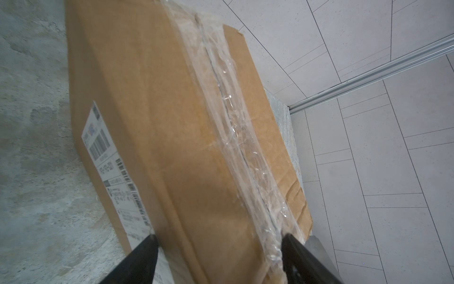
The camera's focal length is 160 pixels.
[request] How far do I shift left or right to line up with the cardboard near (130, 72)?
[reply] Left: 0.043 meters.
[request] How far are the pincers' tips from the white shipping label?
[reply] 0.075 meters.
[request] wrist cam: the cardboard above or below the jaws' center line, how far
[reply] Up: 0.085 meters.
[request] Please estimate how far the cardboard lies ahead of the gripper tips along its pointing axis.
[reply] 0.025 meters.
